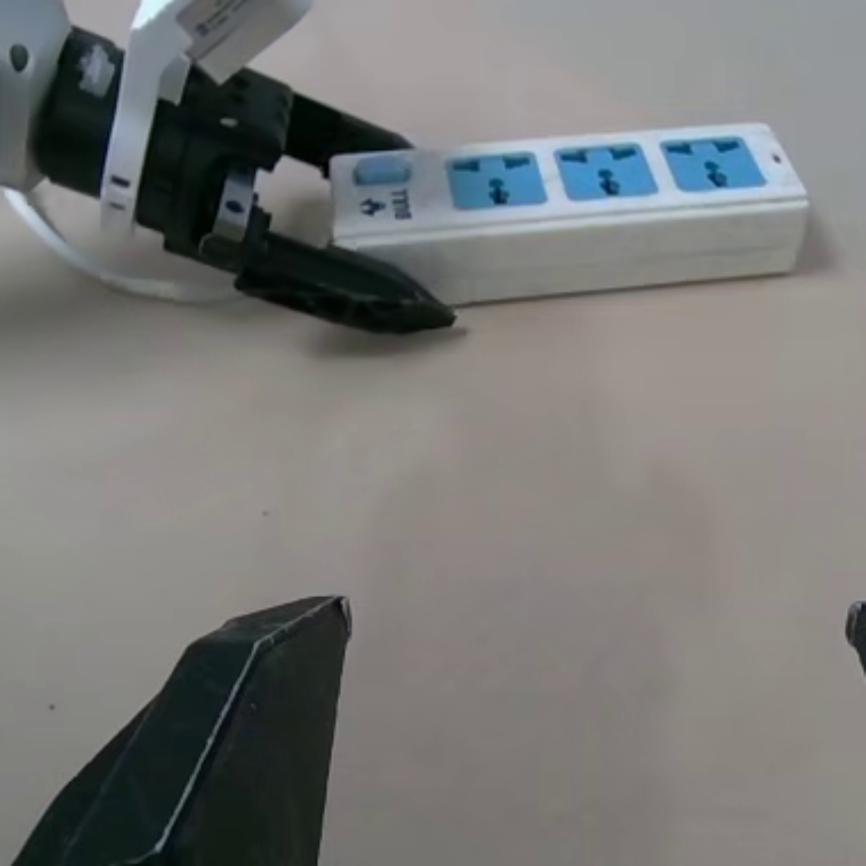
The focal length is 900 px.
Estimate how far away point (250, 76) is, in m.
0.316
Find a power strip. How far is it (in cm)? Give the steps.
Location: (588, 213)
Endpoints: (332, 236), (805, 194)
Size in pixels = √((805 − 332)² + (236 − 194)²) = 475 px
Real size ≈ 17.2 cm
Distance from the camera = focal length × real size ÷ size in pixels = 900 × 17.2 ÷ 475 = 32.6 cm
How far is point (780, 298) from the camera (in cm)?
33.5
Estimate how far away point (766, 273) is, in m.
0.342
